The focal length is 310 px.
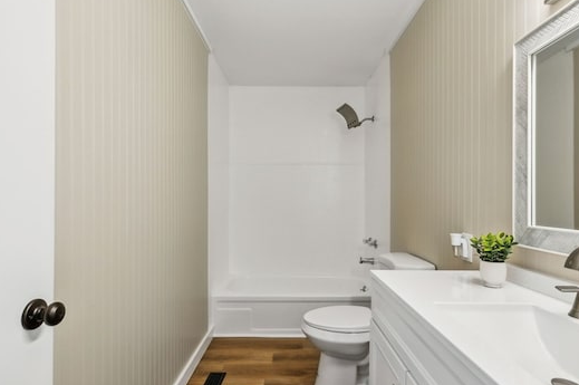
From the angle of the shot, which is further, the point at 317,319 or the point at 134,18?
the point at 317,319

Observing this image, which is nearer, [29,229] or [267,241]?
[29,229]

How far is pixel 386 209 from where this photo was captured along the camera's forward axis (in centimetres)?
260

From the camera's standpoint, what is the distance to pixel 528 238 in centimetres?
107

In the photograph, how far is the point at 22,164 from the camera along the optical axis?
26.1 inches

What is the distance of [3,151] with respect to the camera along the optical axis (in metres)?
0.61

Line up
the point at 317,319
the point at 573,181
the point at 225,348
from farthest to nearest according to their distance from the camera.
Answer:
the point at 225,348, the point at 317,319, the point at 573,181

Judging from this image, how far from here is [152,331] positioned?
1477 millimetres

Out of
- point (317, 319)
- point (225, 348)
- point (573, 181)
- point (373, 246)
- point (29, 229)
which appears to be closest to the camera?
point (29, 229)

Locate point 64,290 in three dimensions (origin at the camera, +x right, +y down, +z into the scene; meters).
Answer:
(-0.67, 0.29, 0.90)

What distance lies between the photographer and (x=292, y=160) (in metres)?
3.36

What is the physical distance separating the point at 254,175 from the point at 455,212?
2201mm

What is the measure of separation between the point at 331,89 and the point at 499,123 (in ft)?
7.64

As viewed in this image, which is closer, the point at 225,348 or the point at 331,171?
the point at 225,348

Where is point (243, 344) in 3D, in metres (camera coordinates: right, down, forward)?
(-0.37, 1.24, 2.46)

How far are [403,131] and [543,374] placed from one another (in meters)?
1.76

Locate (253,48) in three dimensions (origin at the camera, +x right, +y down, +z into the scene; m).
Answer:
(-0.29, -1.17, 2.57)

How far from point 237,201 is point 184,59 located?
1643 millimetres

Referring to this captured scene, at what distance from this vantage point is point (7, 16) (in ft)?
2.06

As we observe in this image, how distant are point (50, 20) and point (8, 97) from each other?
0.27 metres

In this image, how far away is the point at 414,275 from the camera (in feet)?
3.89

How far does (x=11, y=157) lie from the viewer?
0.63 metres

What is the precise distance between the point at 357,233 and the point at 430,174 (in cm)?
160
